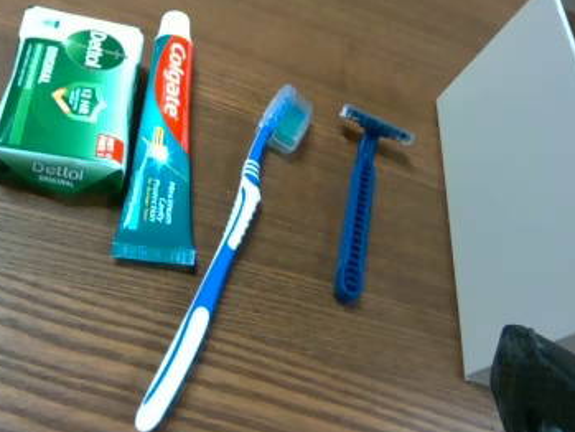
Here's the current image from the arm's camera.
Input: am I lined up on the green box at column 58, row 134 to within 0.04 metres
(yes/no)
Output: No
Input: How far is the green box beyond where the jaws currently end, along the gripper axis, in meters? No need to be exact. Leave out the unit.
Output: 0.13
